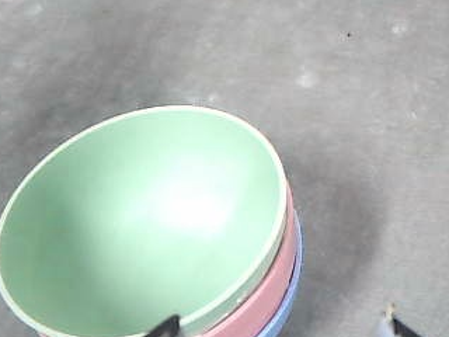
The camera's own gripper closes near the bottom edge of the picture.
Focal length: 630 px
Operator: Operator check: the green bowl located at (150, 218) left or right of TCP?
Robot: left
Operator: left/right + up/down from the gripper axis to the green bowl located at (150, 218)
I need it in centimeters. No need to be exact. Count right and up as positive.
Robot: -8, -8
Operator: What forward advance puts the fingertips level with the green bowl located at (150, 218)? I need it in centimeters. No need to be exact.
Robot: 25
